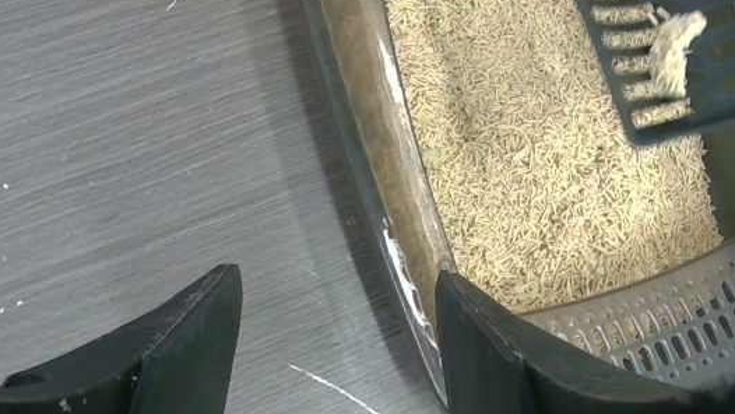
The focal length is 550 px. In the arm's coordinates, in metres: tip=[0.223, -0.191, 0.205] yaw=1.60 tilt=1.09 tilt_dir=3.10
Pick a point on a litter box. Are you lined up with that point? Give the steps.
Litter box: pixel (704, 318)
Spot straight below the gripper: (296, 306)
Error right in the image ≈ 0.210 m
Error up in the image ≈ -0.006 m
Image right, in the arm's axes = (cos(yaw), sin(yaw)) = (cos(1.60), sin(1.60)) = (-0.029, 1.000)
Image up, in the arm's axes = (-sin(yaw), cos(yaw)) = (-1.000, -0.029)
Move = error right × image right + error up × image up = 0.210 × (-0.029, 1.000) + (-0.006) × (-1.000, -0.029) = (0.000, 0.210) m
Goal = tip + move = (0.223, -0.191) + (0.000, 0.210) = (0.223, 0.019) m
Length of the move = √(0.000² + 0.210²) = 0.210 m
Lined up (within 0.02 m)? 0.210 ≥ 0.02, so no
